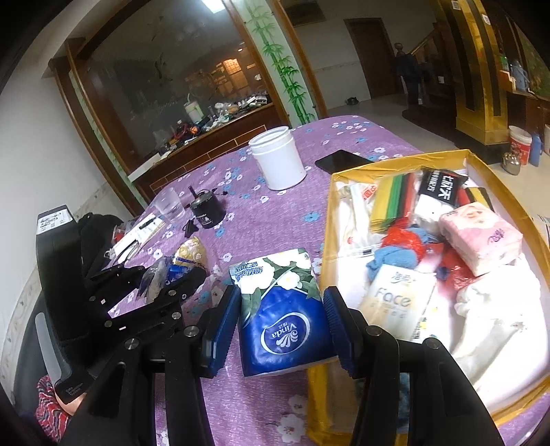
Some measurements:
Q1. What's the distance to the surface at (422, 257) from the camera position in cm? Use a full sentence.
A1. In camera coordinates, the surface at (422, 257) has a depth of 15.7 cm.

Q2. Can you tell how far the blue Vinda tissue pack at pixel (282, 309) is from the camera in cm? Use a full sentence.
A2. The depth of the blue Vinda tissue pack at pixel (282, 309) is 10.7 cm.

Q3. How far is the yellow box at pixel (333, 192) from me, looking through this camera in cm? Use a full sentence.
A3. The distance between the lens and the yellow box at pixel (333, 192) is 27.5 cm.

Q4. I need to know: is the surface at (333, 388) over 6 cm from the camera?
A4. yep

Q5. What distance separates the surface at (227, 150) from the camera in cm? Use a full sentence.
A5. Measured from the camera, the surface at (227, 150) is 124.6 cm away.

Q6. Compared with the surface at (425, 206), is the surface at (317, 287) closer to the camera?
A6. yep

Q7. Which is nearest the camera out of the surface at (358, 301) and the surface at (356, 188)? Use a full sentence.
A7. In the comparison between the surface at (358, 301) and the surface at (356, 188), the closer to the camera is the surface at (358, 301).

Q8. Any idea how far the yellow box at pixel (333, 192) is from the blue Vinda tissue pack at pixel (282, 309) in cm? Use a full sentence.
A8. The distance separating the yellow box at pixel (333, 192) and the blue Vinda tissue pack at pixel (282, 309) is roughly 20.6 cm.

